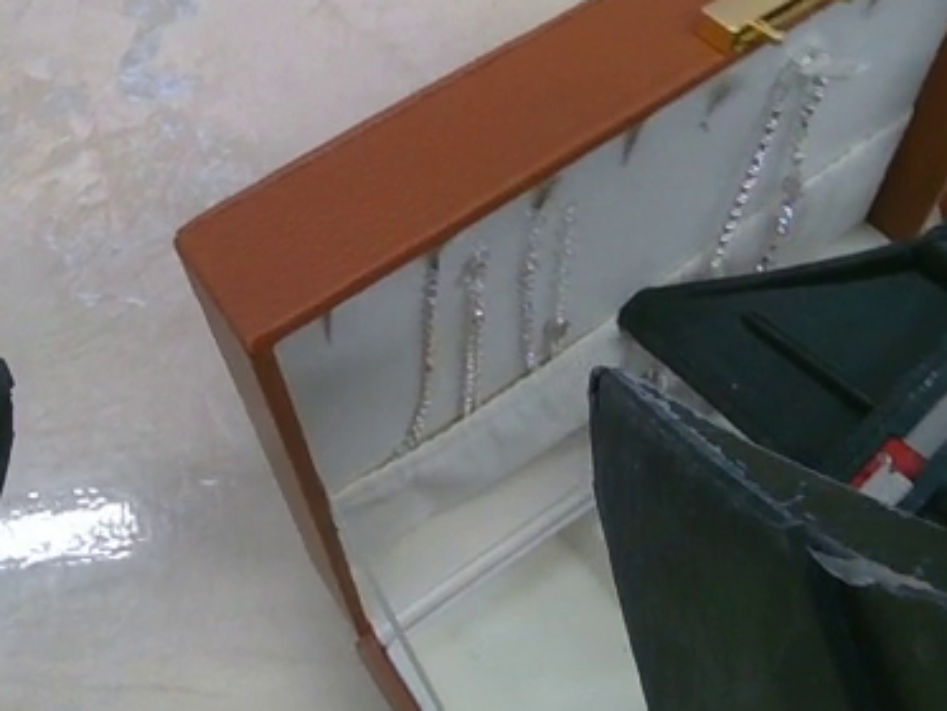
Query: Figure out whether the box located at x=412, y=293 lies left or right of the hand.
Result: Right, no doubt.
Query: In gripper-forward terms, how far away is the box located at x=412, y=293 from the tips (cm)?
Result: Roughly 4.6 cm.
